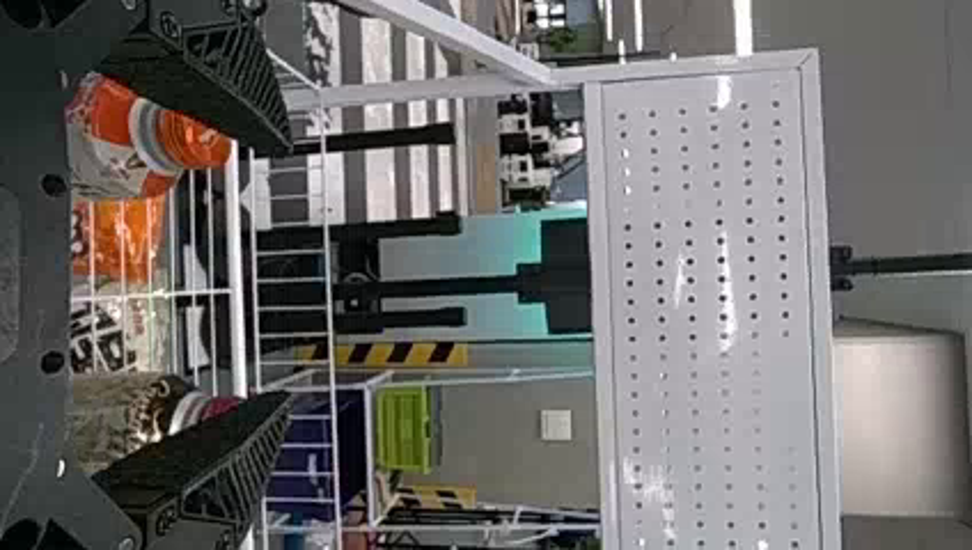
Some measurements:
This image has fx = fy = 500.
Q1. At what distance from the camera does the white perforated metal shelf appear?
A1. 414 millimetres

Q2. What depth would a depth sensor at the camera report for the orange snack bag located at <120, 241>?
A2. 465 millimetres

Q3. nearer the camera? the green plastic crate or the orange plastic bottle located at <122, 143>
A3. the orange plastic bottle

